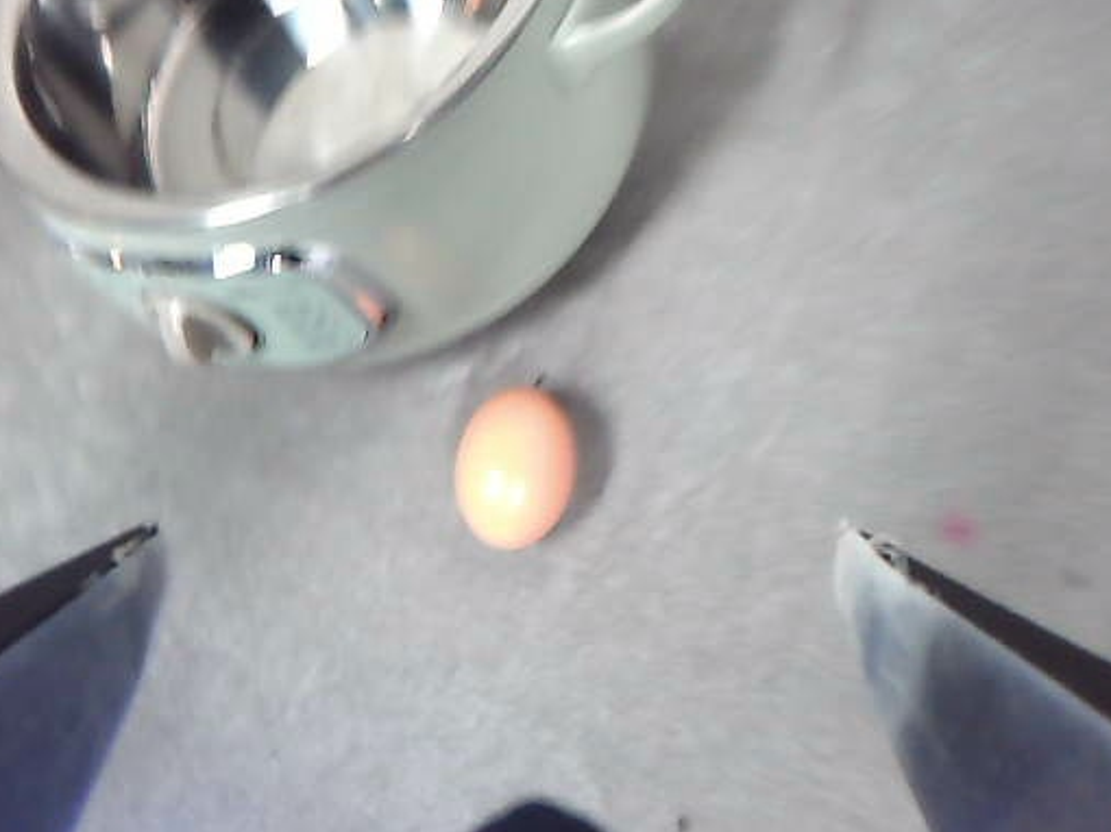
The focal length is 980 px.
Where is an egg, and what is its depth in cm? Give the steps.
Position in the image: (515, 465)
Opposite edges: (516, 388), (516, 547)
Size in the image = 547 - 388 = 159 px
Actual size ≈ 5.7 cm
Depth = focal length * actual size / size in the image = 980 * 5.7 / 159 = 35.1 cm
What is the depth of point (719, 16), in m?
0.433
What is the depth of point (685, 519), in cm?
35.6
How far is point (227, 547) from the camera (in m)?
0.399
